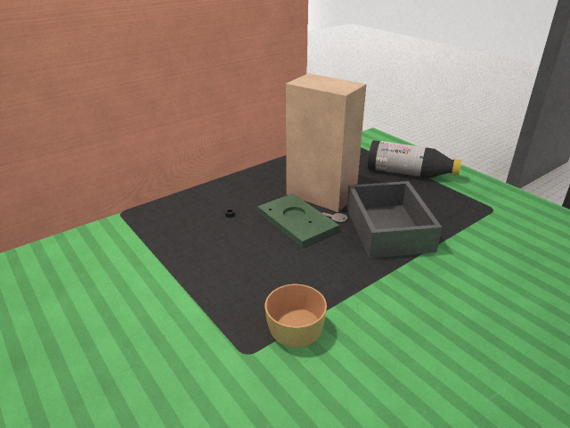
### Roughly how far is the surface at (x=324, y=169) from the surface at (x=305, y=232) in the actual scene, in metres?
0.12

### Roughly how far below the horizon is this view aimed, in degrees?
33

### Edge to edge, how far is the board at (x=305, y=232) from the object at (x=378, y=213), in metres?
0.03

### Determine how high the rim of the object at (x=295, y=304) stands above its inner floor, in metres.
0.04

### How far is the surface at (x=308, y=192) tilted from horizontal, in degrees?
90

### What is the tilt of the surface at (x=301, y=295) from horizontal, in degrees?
84

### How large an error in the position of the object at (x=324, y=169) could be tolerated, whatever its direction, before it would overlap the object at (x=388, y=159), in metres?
0.09

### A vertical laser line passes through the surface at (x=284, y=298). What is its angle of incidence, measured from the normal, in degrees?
83

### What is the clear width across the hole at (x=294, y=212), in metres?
0.04

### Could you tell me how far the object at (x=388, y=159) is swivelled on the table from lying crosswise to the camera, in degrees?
20

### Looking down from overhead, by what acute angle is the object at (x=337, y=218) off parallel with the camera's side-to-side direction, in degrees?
28

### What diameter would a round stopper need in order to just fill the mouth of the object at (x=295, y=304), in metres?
0.07

